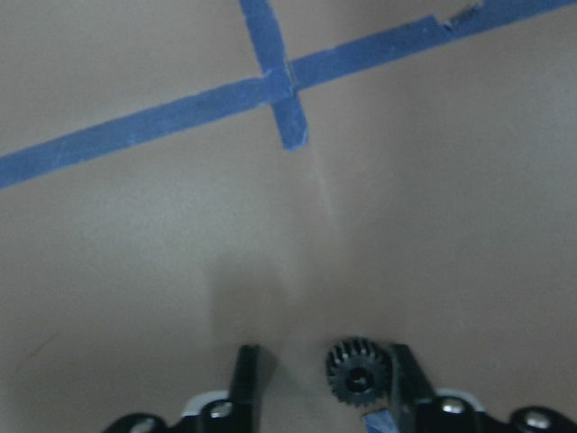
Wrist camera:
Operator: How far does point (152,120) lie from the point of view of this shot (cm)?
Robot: Approx. 14 cm
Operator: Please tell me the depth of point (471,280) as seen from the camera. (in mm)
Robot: Approx. 150 mm
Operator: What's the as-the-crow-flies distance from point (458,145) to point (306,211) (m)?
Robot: Approx. 0.06 m
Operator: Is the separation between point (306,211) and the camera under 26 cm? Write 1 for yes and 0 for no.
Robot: 1
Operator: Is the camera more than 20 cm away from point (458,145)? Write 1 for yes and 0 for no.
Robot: 0
